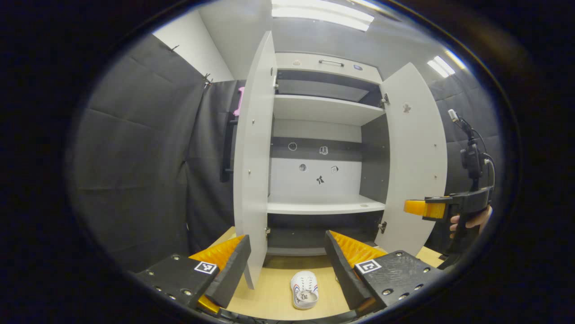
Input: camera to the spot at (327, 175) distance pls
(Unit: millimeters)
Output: 756 mm
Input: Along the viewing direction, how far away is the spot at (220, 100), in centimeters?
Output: 88.7 cm
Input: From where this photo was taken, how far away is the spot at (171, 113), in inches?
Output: 25.0 in
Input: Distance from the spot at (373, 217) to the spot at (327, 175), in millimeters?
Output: 351 mm
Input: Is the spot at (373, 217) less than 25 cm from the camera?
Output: no
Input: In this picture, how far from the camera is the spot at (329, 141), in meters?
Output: 0.759 m
